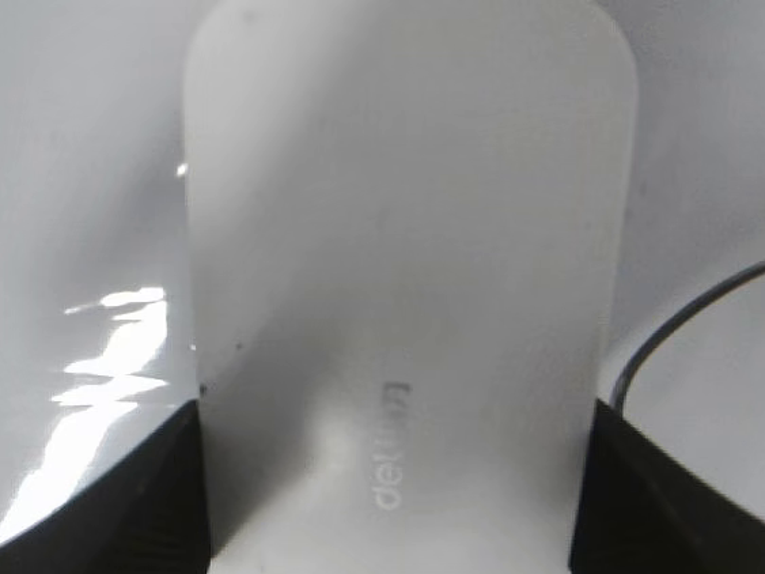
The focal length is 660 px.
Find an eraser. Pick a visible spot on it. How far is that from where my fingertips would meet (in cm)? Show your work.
Where the fingertips would meet: pixel (388, 441), depth ≈ 12.1 cm
Eraser: pixel (405, 245), depth ≈ 9.2 cm
Forward = object depth − fingertip depth = 9.2 − 12.1 = -2.9 cm
Right of the fingertips ≈ 0.3 cm
Down from the fingertips ≈ -3.3 cm
Distance = √(forward² + right² + down²) = √((-2.9)² + 0.3² + (-3.3)²) = 4.4 cm
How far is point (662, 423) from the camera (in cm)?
15.9
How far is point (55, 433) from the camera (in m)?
0.148
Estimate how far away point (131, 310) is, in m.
0.139
